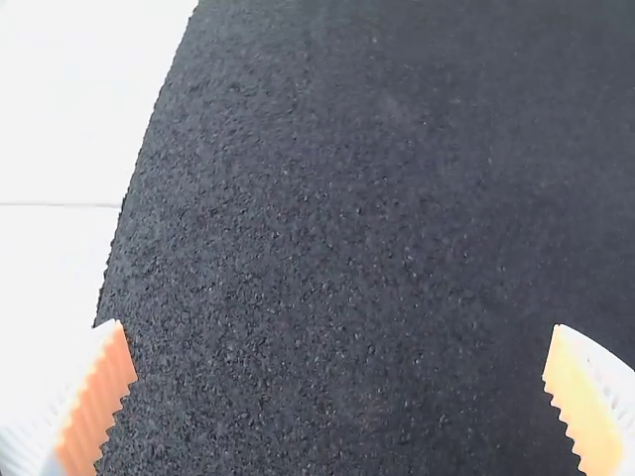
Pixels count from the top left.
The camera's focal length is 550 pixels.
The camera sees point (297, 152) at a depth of 24.9 cm.
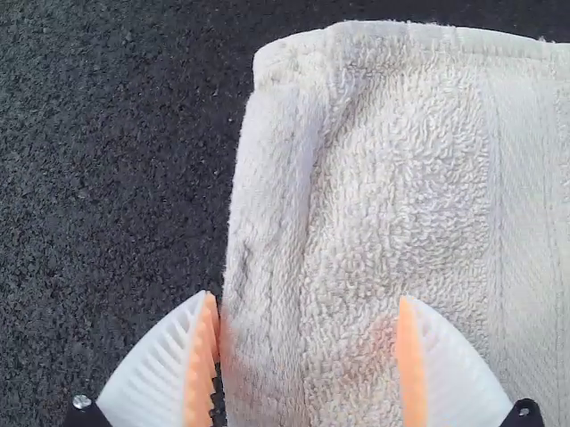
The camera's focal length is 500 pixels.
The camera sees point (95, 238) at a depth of 11.6 cm.
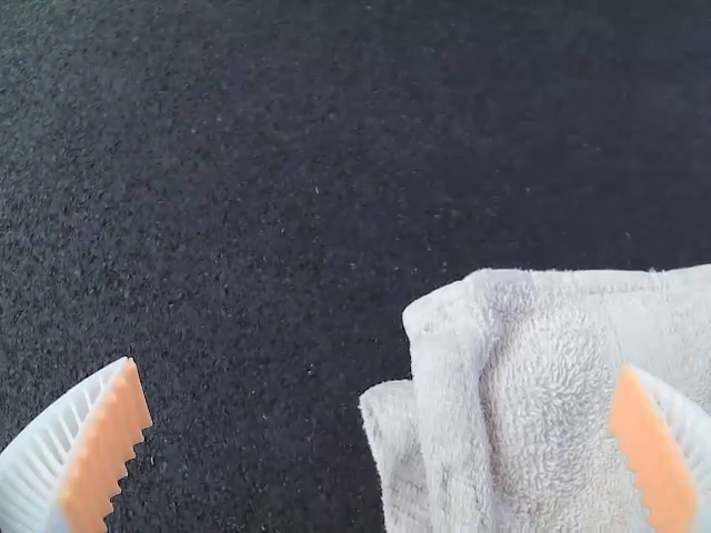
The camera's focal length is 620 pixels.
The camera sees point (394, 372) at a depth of 18.5 cm.
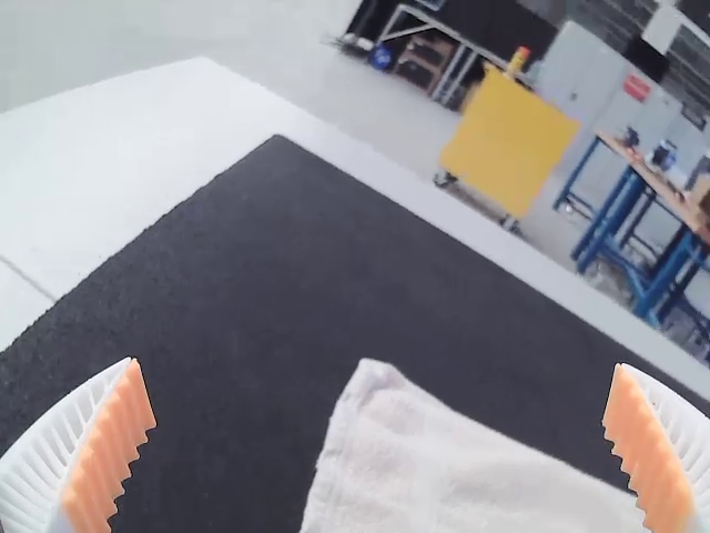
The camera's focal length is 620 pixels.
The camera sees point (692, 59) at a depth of 642.3 cm.
